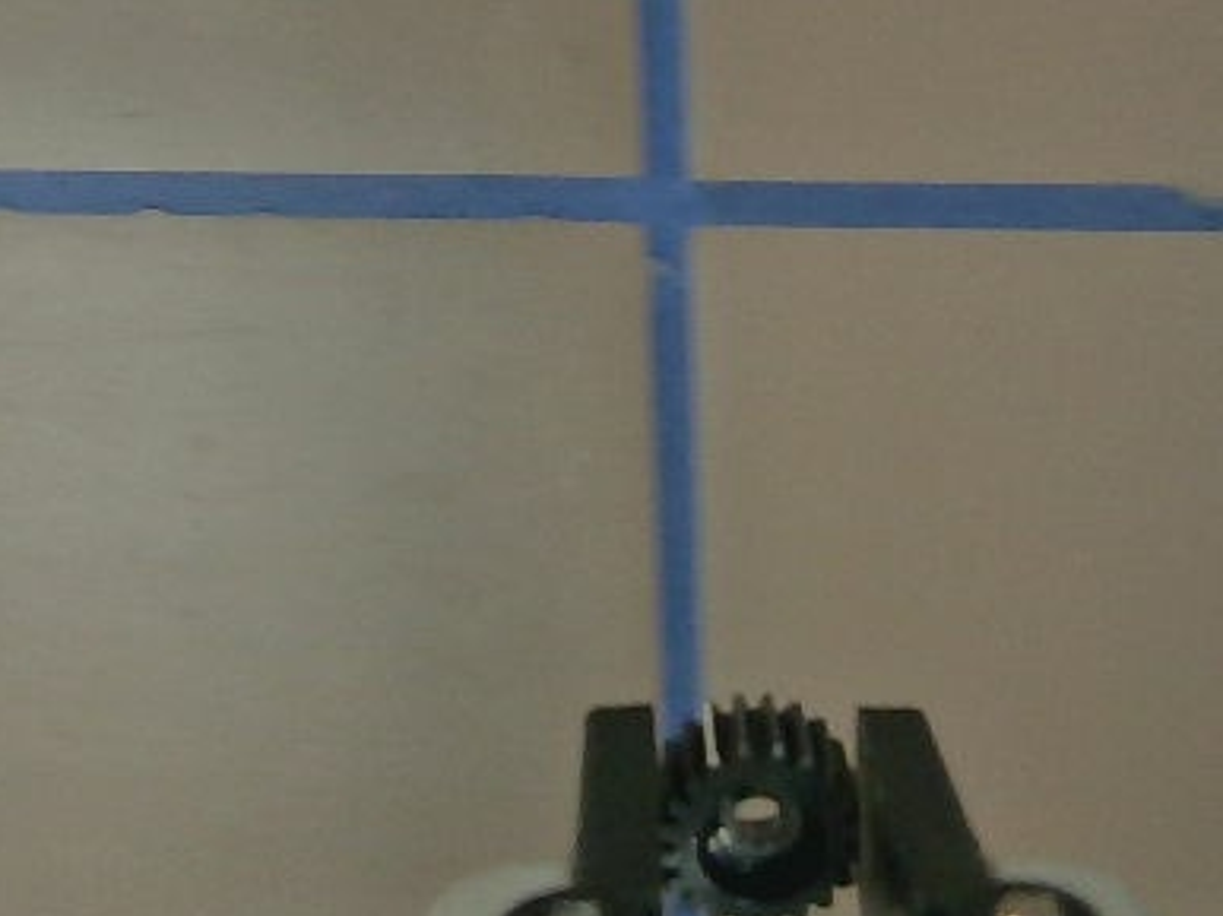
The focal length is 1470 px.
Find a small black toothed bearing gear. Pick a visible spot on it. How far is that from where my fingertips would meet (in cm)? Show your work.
Where the fingertips would meet: at (754, 800), depth: about 16.0 cm
Small black toothed bearing gear: at (761, 800), depth: about 14.1 cm
Ahead = object depth - fingertip depth = 14.1 - 16.0 = -1.9 cm
Right of the fingertips: about -0.1 cm
Down from the fingertips: about -0.7 cm
Straight-line distance = sqrt(ahead^2 + right^2 + down^2) = sqrt((-1.9)^2 + (-0.1)^2 + (-0.7)^2) = 2.0 cm
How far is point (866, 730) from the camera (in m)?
0.145
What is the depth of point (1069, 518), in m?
0.325
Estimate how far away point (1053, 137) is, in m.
0.301
